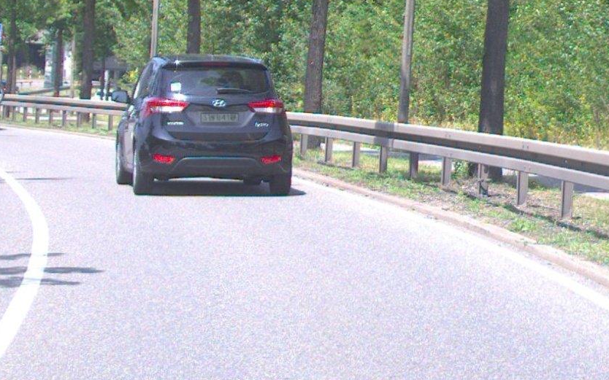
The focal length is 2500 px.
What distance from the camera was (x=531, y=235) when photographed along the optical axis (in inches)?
814

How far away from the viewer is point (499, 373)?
12363 millimetres

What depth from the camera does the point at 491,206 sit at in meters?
24.3

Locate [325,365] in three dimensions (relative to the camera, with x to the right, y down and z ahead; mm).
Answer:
(105, 879, 12633)

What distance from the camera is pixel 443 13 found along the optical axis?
2302 inches

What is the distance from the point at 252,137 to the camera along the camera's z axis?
27235 mm

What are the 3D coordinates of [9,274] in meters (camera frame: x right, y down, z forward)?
(-2.06, 0.59, 17.73)

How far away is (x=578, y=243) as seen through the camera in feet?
64.1

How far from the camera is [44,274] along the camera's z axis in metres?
17.8

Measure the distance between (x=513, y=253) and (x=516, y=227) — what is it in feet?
7.90

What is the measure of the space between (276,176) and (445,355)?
14476 mm

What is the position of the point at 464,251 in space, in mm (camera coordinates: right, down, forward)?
(1264, 482, 19818)

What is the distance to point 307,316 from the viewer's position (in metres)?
14.9

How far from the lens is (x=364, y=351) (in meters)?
13.3
